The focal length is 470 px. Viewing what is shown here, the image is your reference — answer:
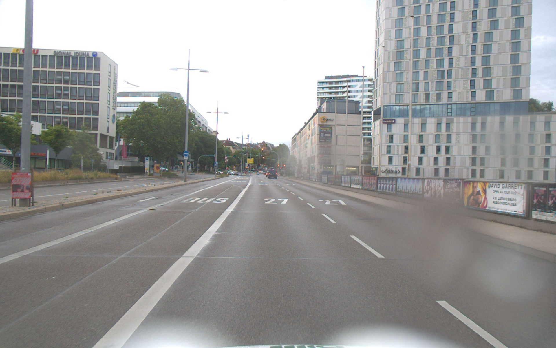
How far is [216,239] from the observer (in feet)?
34.5

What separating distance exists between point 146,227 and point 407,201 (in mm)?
14032

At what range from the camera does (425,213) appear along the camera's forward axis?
16204mm

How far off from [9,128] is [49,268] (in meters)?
40.1

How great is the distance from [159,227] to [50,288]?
22.2 feet

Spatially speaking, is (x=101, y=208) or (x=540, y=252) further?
(x=101, y=208)

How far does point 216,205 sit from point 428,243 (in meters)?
12.1

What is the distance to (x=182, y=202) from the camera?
875 inches

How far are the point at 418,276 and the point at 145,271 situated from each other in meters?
4.12

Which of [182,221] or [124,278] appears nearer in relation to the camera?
[124,278]

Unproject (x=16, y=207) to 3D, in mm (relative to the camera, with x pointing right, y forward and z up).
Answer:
(-9040, 15912, -1187)

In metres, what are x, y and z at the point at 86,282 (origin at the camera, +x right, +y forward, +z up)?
(-2.67, 6.36, -1.44)

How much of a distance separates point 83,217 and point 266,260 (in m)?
9.22

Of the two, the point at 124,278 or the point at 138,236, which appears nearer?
the point at 124,278

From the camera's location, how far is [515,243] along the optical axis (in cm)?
1010

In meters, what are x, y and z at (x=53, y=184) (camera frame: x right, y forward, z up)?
(-21.75, 44.45, -1.16)

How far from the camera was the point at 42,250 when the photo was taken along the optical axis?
8802 mm

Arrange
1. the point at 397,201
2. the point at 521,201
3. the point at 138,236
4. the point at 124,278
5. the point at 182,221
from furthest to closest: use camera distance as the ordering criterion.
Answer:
the point at 397,201 → the point at 182,221 → the point at 521,201 → the point at 138,236 → the point at 124,278

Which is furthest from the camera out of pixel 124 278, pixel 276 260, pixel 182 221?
pixel 182 221

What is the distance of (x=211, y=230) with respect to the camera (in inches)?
470

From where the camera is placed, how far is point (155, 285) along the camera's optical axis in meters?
6.24

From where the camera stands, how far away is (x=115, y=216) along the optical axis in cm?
1521

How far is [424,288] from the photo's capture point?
246 inches
